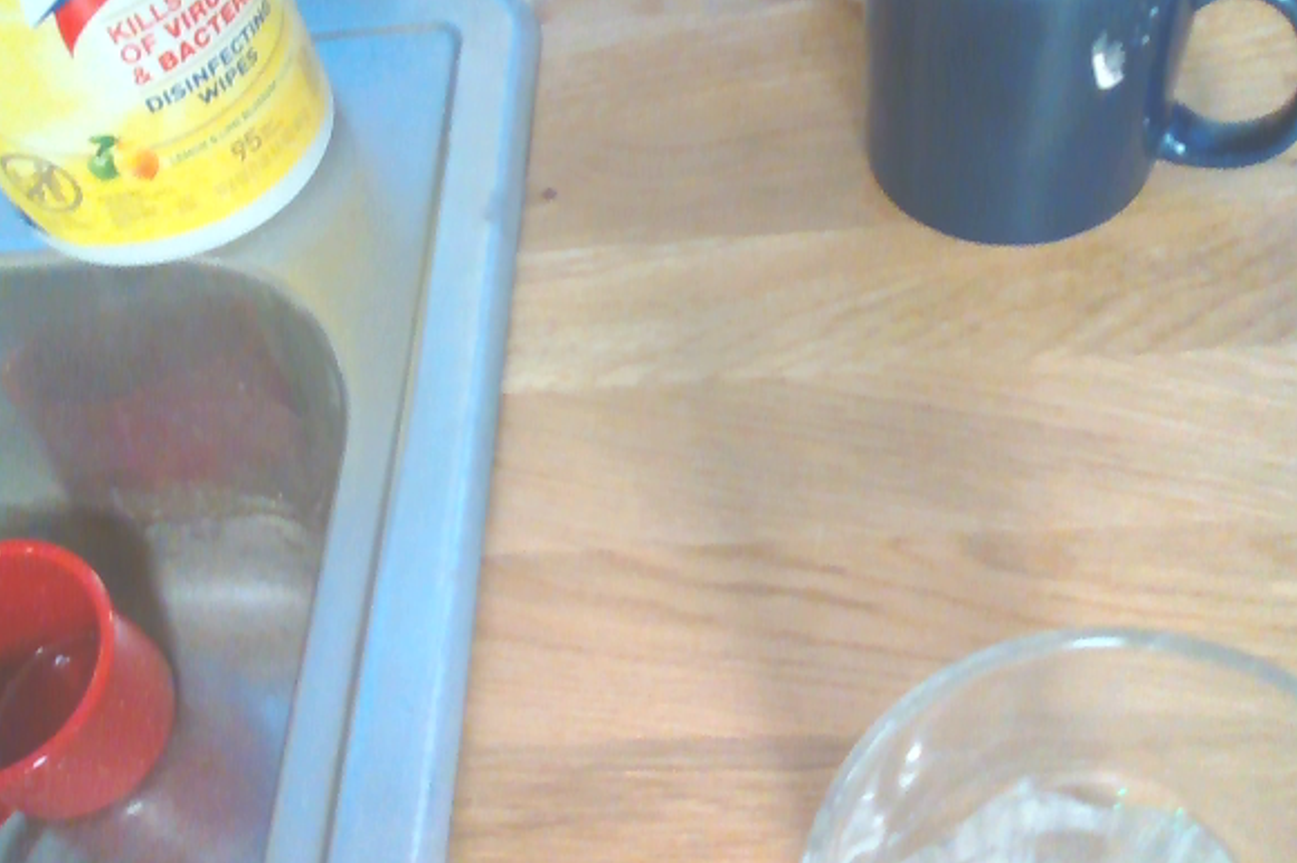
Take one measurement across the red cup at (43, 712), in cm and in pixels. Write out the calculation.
True size ≈ 9.6 cm
Edge pixels: (43, 544), (43, 819)
Apparent size = 819 − 544 = 275 px
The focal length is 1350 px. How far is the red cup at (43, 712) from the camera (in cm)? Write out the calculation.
Distance from the camera = focal length × true size / apparent size = 1350 × 9.6 / 275 = 47.1 cm
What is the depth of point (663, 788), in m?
0.316
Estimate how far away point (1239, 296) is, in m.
0.368
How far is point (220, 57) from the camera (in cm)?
36.8
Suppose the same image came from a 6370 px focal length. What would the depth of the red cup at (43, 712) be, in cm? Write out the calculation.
Distance from the camera = focal length × true size / apparent size = 6370 × 9.6 / 275 = 222.4 cm
